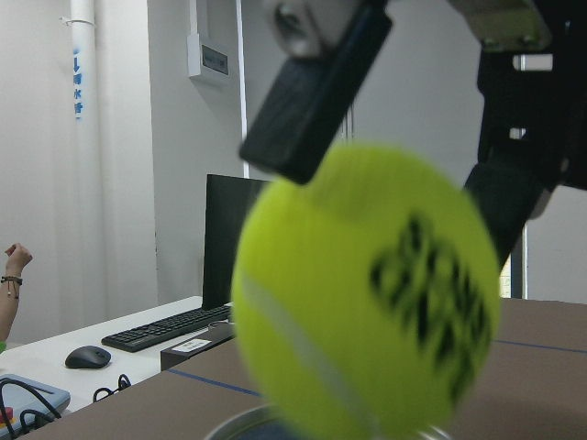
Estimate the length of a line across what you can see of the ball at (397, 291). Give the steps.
True size ≈ 6.7 cm
Edge pixels: (232, 291), (498, 291)
Size in the image = 498 - 232 = 266 px
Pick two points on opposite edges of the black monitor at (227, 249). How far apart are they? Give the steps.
True size ≈ 32.0 cm
Edge pixels: (222, 304), (236, 177)
Size in the image = √((236 - 222)² + (304 - 177)²) = 128 px
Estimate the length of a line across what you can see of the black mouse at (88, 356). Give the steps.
True size ≈ 9.8 cm
Edge pixels: (68, 356), (110, 358)
Size in the image = √((110 - 68)² + (358 - 356)²) = 42 px
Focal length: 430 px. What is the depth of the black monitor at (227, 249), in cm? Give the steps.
Distance from the camera = focal length × true size / size in the image = 430 × 32.0 / 128 = 107.5 cm
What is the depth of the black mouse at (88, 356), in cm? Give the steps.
Distance from the camera = focal length × true size / size in the image = 430 × 9.8 / 42 = 100.3 cm
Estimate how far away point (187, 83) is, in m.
2.486
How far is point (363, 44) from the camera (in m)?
0.093
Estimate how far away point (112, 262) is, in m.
2.413
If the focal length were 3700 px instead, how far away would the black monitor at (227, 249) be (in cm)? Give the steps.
Distance from the camera = focal length × true size / size in the image = 3700 × 32.0 / 128 = 925.0 cm
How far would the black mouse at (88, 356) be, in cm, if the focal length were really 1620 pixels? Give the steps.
Distance from the camera = focal length × true size / size in the image = 1620 × 9.8 / 42 = 378.0 cm
